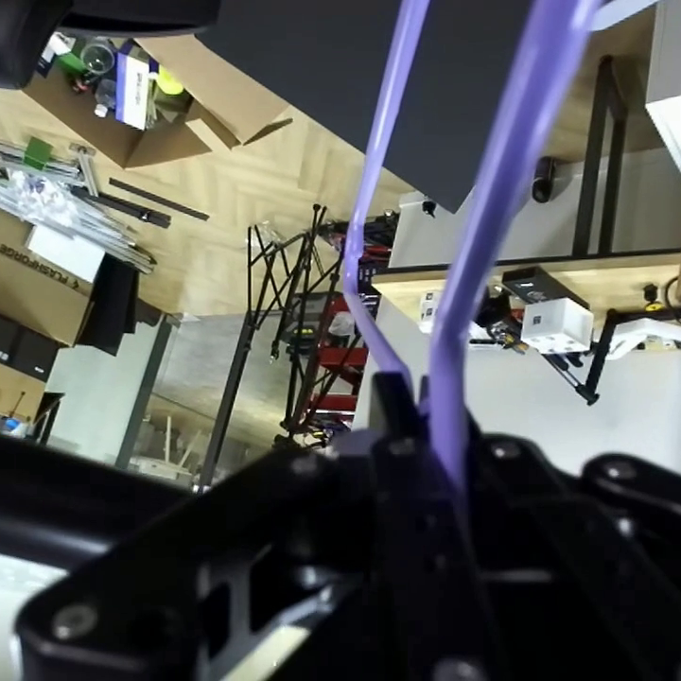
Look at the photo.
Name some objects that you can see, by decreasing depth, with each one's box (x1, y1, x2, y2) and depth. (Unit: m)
- white box: [114, 41, 152, 130], 1.971 m
- black metal stand: [572, 57, 628, 257], 1.951 m
- open cardboard box: [24, 37, 291, 168], 1.944 m
- white box: [521, 298, 594, 354], 1.742 m

